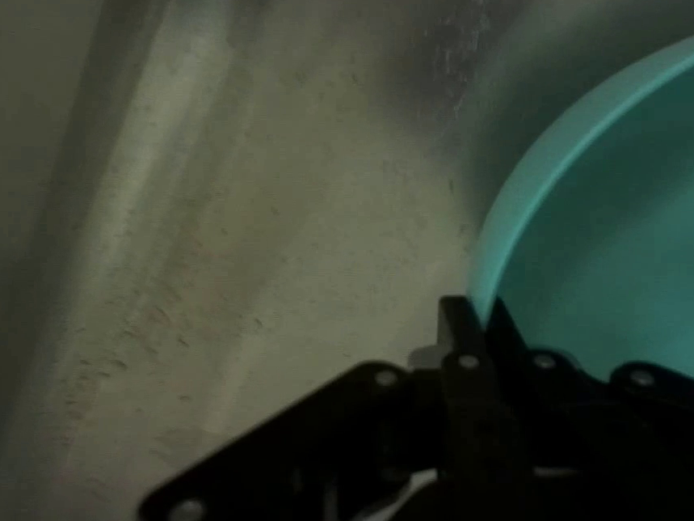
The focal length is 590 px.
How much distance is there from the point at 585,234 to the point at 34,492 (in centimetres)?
27.7

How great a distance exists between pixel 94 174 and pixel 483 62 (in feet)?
0.431

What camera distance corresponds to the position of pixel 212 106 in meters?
0.200

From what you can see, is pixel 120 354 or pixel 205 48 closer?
pixel 205 48

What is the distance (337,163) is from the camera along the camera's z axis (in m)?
0.209

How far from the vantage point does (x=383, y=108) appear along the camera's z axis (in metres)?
0.200

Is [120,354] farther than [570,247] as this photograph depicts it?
Yes

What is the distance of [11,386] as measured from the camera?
237mm

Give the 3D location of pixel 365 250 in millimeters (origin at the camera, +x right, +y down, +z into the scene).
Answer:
(7, -4, 225)

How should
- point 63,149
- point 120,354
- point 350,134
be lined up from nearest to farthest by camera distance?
point 63,149 → point 350,134 → point 120,354

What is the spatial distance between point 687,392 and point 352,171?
130mm

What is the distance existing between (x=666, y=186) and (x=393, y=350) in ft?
0.387

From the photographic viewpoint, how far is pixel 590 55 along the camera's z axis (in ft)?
0.632

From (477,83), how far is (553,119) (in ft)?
0.097

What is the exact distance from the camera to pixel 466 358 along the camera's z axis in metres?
0.129

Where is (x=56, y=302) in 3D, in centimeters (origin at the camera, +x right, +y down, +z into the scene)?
(-10.8, 1.6, 22.3)

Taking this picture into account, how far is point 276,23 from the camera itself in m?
0.188

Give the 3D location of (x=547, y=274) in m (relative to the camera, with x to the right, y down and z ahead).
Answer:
(0.066, 0.005, 0.193)

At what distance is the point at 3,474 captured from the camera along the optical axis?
27.3cm

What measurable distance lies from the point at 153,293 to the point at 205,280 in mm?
21

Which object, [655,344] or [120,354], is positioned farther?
[120,354]

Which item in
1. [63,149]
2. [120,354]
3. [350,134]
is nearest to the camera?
[63,149]

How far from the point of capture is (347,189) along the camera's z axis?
21.4 cm
